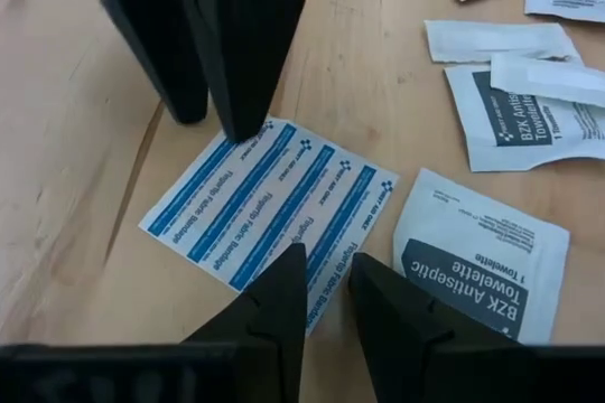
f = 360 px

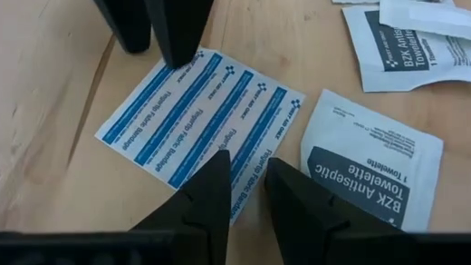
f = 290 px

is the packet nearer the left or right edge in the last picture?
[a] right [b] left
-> a
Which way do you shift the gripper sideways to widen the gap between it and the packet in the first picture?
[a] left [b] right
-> a
